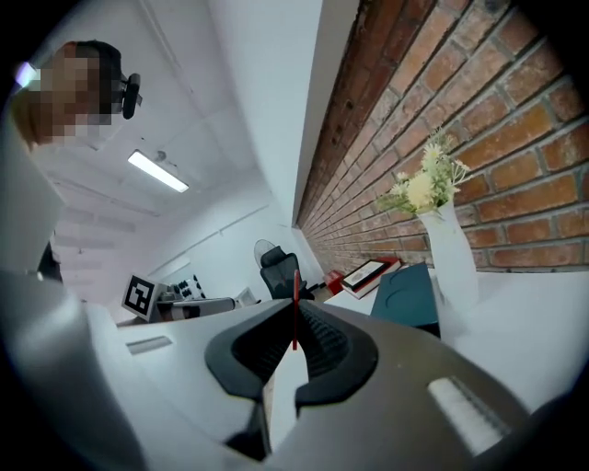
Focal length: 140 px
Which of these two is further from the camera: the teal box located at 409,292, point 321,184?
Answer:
Point 321,184, it's more distant.
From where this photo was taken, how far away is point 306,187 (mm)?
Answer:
1241 millimetres or so.
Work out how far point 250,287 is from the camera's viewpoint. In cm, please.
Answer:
That's 279.6 centimetres.
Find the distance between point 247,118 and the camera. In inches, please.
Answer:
Maybe 51.8 inches.
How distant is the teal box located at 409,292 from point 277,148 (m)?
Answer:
1.082 metres
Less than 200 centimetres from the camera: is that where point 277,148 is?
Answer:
yes
